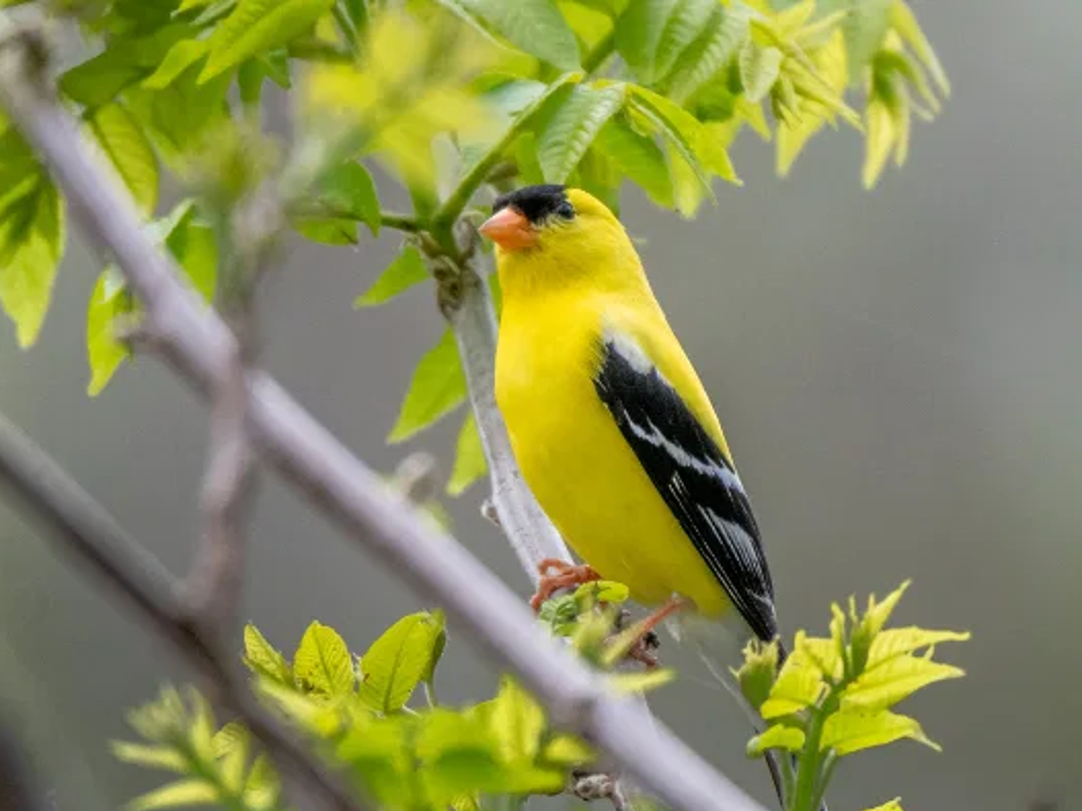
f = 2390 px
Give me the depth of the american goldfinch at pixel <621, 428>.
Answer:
I'd say 47.0 centimeters.
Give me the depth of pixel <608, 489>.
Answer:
I'd say 46.9 centimeters.
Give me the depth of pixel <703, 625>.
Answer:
I'd say 48.2 centimeters.
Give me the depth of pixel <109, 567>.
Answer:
I'd say 21.0 centimeters.
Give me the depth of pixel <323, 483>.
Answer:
I'd say 21.7 centimeters.
